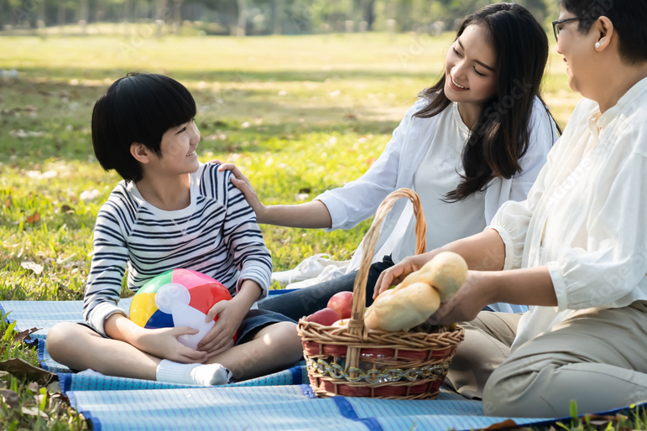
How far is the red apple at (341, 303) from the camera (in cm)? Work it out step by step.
Opposite edges: (341, 291), (341, 318)
Actual span: about 9.4 cm
Apparent span = 318 - 291 = 27 px
Focal length: about 760 px
Depth = focal length * actual span / apparent span = 760 * 9.4 / 27 = 264.6 cm
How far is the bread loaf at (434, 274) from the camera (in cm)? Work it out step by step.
Opposite edges: (398, 289), (452, 252)
Actual span: about 18.9 cm
Apparent span = sqrt((452 - 398)^2 + (289 - 252)^2) = 65 px
Depth = focal length * actual span / apparent span = 760 * 18.9 / 65 = 221.0 cm
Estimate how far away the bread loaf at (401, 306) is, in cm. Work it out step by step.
Opposite edges: (364, 319), (440, 300)
Actual span: about 22.7 cm
Apparent span = sqrt((440 - 364)^2 + (319 - 300)^2) = 78 px
Depth = focal length * actual span / apparent span = 760 * 22.7 / 78 = 221.2 cm
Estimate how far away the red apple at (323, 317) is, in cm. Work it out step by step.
Opposite edges: (307, 322), (333, 309)
Actual span: about 9.4 cm
Apparent span = sqrt((333 - 307)^2 + (322 - 309)^2) = 29 px
Depth = focal length * actual span / apparent span = 760 * 9.4 / 29 = 246.3 cm
